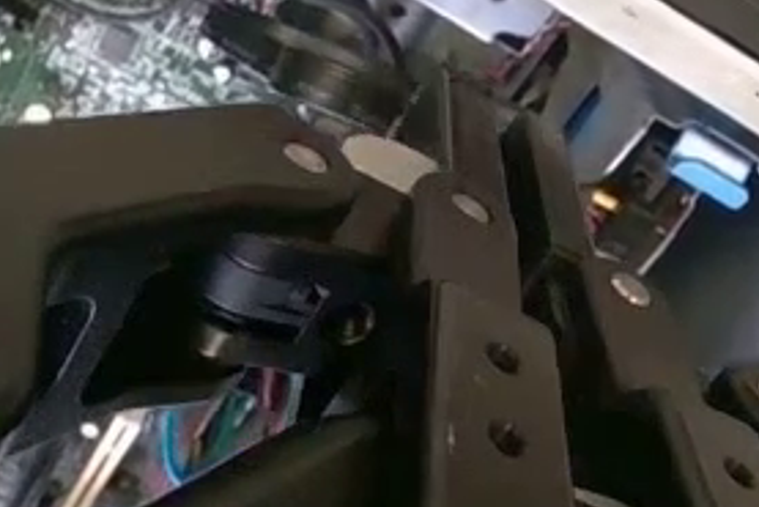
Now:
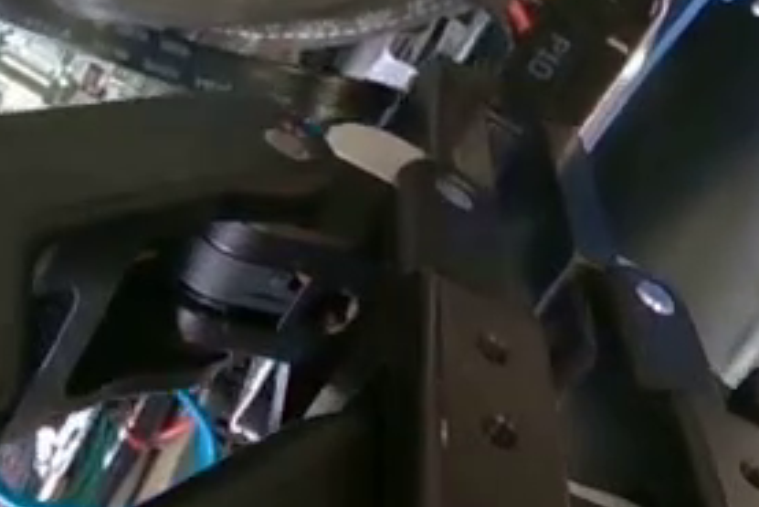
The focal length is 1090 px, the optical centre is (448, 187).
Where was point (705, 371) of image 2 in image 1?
on the gripper
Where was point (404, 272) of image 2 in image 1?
on the gripper
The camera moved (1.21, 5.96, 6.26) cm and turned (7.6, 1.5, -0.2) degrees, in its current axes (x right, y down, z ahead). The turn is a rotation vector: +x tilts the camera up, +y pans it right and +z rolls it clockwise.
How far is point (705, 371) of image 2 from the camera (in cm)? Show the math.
In image 1: it moves with the camera, so can't triangulate
Depth ≈ 11.4 cm
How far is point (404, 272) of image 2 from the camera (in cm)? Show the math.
In image 1: it moves with the camera, so can't triangulate
Depth ≈ 10.3 cm
